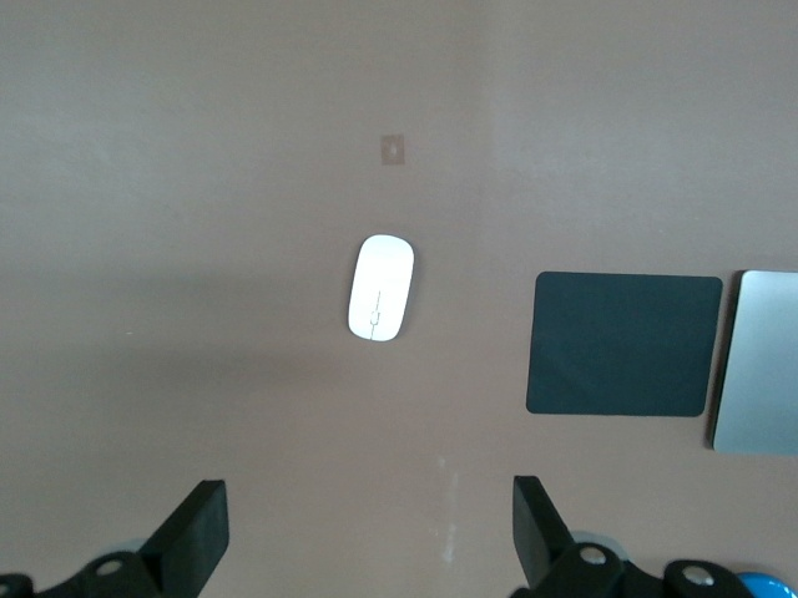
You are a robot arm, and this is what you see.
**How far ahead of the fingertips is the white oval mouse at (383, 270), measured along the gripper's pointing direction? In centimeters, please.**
about 35.5 centimeters

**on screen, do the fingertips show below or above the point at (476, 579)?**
above

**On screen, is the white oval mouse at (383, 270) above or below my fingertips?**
above

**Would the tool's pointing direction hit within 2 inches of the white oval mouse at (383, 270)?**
nope

